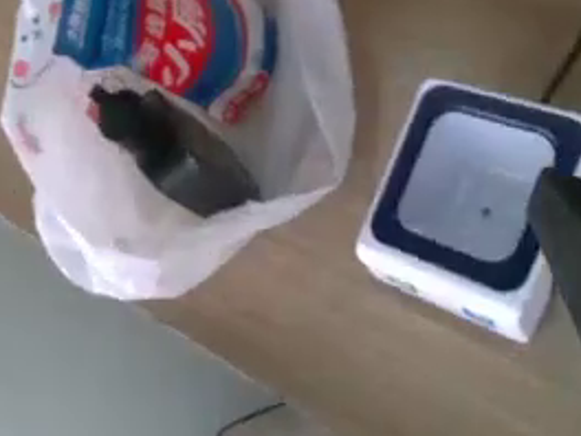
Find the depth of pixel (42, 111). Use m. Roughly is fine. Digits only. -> 0.46
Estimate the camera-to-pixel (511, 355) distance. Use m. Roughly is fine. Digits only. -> 0.41
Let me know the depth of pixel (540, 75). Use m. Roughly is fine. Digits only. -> 0.44
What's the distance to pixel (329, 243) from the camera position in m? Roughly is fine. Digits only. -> 0.47
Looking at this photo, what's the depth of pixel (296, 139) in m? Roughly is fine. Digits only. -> 0.47
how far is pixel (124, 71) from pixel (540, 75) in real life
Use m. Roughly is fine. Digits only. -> 0.24
